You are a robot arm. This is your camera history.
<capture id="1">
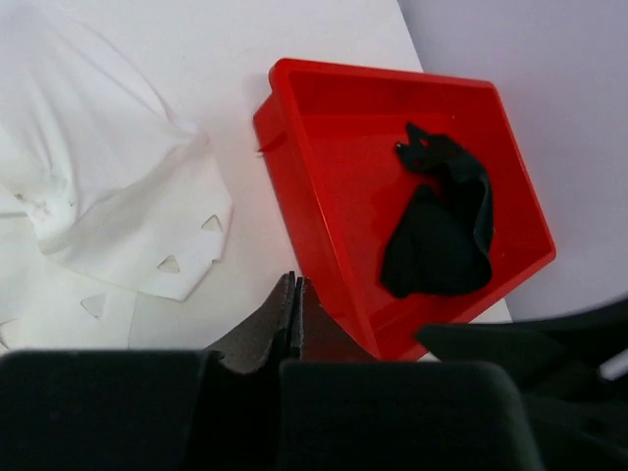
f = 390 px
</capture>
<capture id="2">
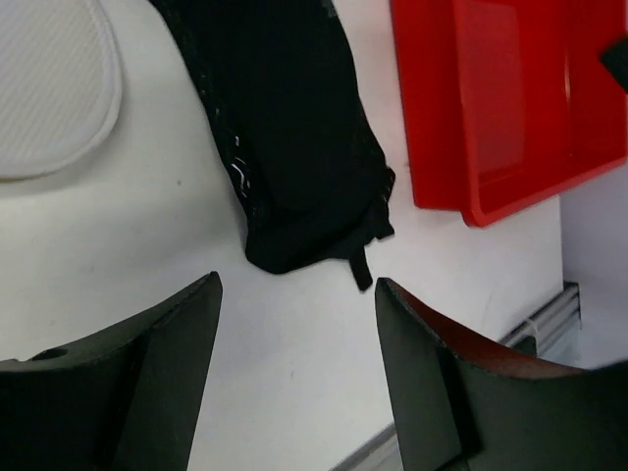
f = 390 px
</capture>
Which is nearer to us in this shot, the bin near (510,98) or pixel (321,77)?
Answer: Pixel (321,77)
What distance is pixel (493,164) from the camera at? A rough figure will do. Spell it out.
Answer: Four hundred ninety-three millimetres
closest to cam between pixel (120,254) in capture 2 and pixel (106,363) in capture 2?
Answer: Pixel (106,363) in capture 2
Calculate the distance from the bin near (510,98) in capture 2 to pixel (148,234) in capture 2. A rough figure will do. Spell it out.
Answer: Four hundred eighty-nine millimetres
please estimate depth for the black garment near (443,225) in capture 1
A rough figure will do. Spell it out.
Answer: Four hundred eighty-two millimetres
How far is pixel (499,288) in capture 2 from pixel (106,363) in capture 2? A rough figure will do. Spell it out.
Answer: Five hundred forty millimetres
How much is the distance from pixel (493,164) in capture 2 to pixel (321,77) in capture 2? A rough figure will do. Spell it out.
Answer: Three hundred seventeen millimetres
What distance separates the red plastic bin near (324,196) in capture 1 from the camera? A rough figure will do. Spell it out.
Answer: Three hundred twenty-six millimetres
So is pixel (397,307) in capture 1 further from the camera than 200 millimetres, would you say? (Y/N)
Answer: Y
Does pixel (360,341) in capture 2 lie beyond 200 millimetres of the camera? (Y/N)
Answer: Y
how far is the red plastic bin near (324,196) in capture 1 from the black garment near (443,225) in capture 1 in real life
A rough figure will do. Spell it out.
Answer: Two hundred twenty millimetres
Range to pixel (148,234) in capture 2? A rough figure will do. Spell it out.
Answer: Two hundred forty-seven millimetres
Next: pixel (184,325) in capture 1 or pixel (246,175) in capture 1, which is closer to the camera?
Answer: Pixel (184,325) in capture 1
